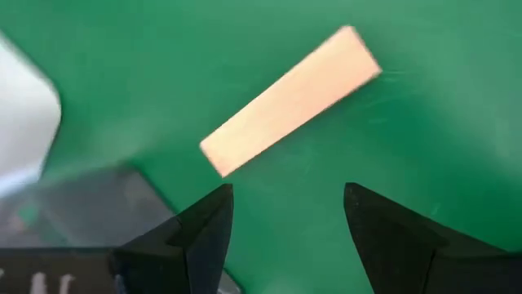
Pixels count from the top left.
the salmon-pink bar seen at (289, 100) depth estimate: 14.3 centimetres
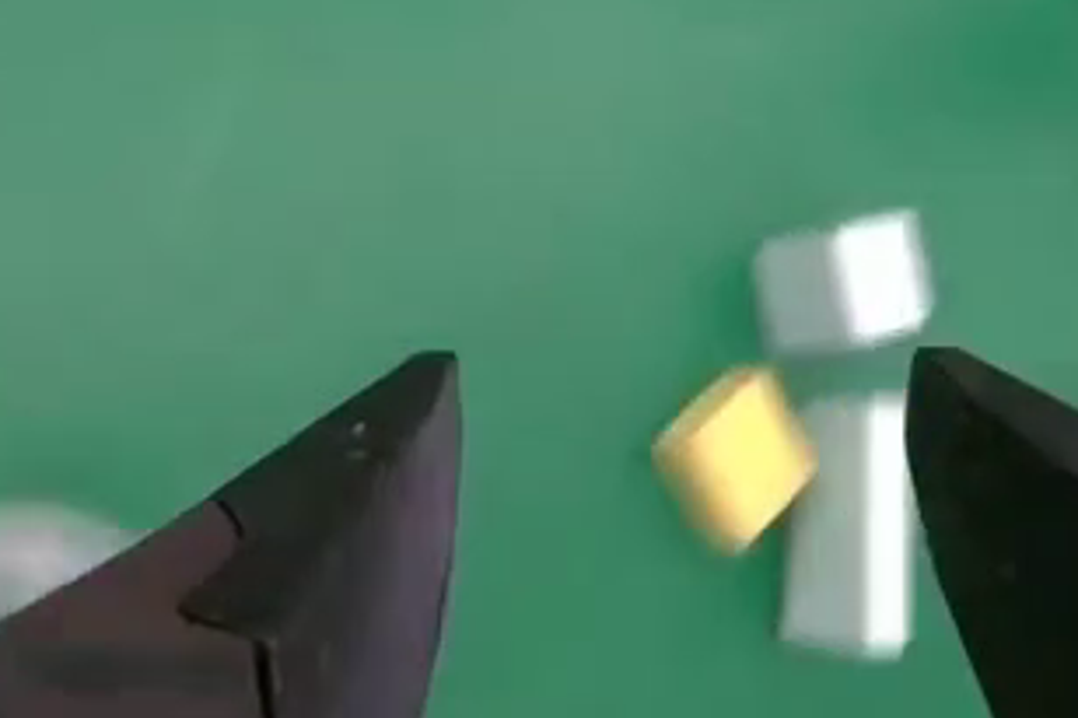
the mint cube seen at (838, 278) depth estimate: 28.7 centimetres
